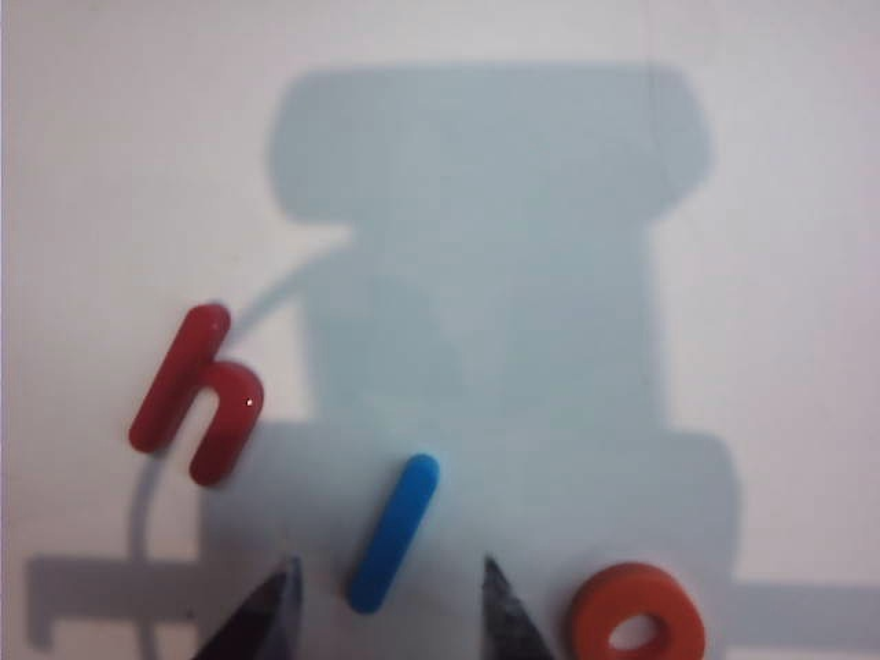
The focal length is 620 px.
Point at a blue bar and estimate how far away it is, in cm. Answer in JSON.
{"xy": [393, 530], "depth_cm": 12.2}
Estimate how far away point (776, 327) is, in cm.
11.9
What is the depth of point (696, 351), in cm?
12.0
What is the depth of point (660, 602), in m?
0.118
